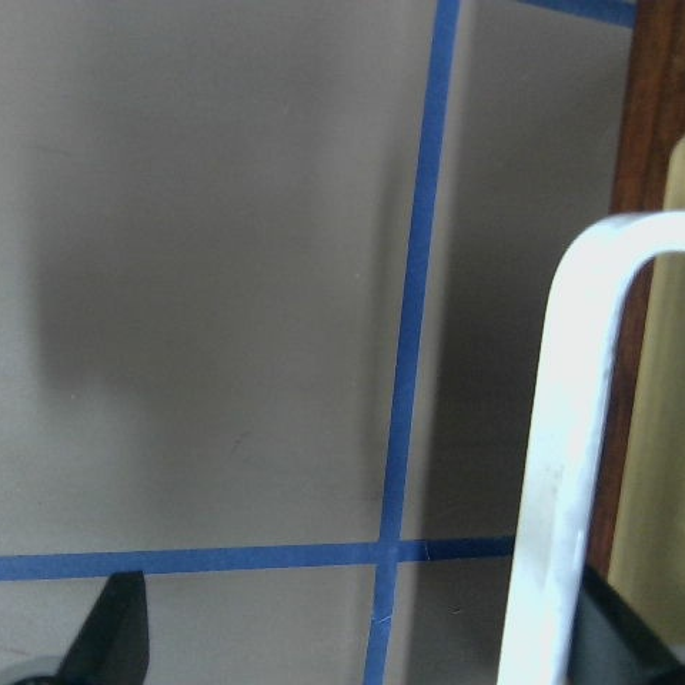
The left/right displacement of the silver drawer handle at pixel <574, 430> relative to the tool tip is 4.4 cm to the right.
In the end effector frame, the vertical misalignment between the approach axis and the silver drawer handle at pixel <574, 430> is 4.3 cm up.
